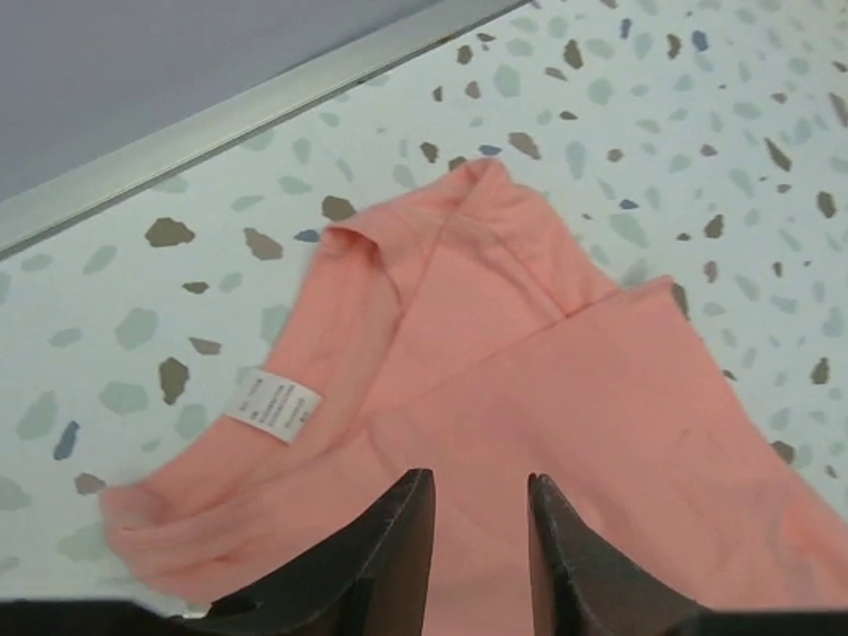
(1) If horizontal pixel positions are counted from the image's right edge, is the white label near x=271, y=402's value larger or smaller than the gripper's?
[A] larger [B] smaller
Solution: A
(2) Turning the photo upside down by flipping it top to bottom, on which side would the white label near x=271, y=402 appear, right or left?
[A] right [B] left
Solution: B
